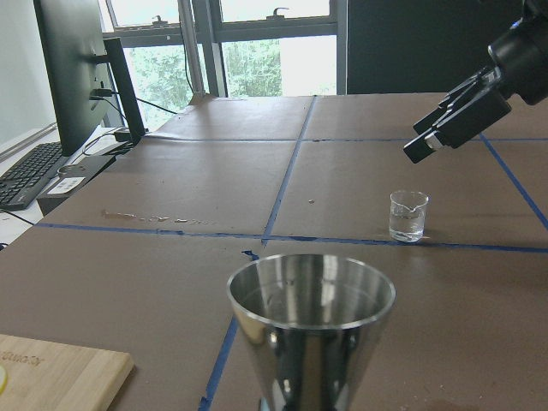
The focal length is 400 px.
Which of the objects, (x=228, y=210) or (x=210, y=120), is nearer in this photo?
(x=228, y=210)

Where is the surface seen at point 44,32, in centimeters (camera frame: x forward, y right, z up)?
(72.5, -42.2, 32.2)

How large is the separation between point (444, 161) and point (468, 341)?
17.95 inches

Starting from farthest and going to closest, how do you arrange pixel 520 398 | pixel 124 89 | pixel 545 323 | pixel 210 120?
pixel 210 120 > pixel 124 89 > pixel 545 323 > pixel 520 398

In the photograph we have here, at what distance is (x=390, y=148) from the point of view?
2.784ft

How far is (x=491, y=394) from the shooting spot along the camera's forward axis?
34.8 centimetres

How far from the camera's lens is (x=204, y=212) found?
665 millimetres

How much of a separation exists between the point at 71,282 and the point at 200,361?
0.238 m

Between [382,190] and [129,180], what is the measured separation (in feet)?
1.611

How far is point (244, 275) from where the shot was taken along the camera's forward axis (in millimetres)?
243

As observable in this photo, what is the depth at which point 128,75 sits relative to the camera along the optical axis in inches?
40.22

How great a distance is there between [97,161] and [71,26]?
310 millimetres

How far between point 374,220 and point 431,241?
90mm

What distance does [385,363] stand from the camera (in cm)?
38.5

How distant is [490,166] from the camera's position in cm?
74.0

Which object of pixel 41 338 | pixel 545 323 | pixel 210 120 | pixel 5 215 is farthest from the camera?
pixel 210 120

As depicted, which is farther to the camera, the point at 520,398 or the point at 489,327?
the point at 489,327

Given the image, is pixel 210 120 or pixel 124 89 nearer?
pixel 124 89

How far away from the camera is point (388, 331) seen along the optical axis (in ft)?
1.372

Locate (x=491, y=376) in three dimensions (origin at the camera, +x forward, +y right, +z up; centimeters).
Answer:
(36.4, 19.9, -15.5)

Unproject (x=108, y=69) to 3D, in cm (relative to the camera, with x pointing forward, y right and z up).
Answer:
(112.6, -47.1, 39.1)

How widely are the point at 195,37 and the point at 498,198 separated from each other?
38.18 inches

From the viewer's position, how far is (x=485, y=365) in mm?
375
